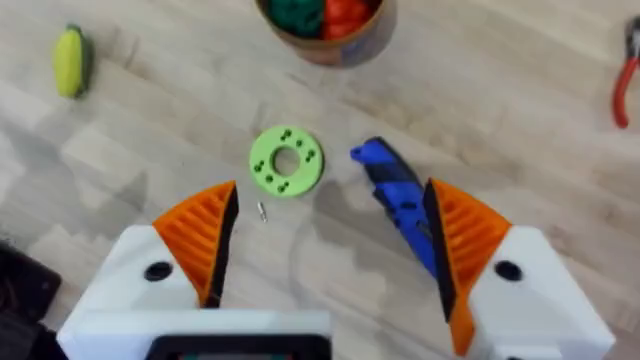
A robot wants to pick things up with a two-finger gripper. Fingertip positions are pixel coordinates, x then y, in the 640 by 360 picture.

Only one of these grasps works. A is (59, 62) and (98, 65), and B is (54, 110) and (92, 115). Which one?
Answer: A

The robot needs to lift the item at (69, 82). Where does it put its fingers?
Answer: [[53, 47], [108, 60]]

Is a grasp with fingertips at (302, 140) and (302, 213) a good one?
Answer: No

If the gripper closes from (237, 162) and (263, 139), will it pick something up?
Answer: No

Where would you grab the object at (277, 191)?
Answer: [[288, 160], [298, 121]]

